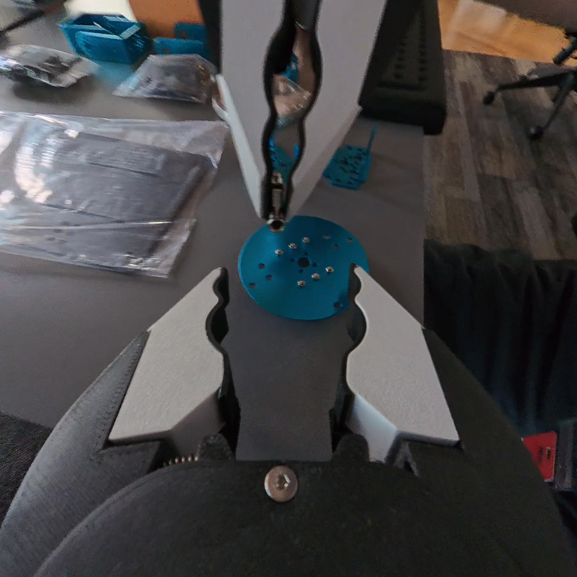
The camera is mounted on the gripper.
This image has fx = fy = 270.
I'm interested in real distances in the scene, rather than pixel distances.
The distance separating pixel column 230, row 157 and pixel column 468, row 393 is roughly 9.9 inches.
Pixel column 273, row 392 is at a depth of 5.7 inches.
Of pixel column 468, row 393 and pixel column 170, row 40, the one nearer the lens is pixel column 468, row 393.
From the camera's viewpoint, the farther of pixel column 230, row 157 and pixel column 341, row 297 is pixel column 230, row 157.
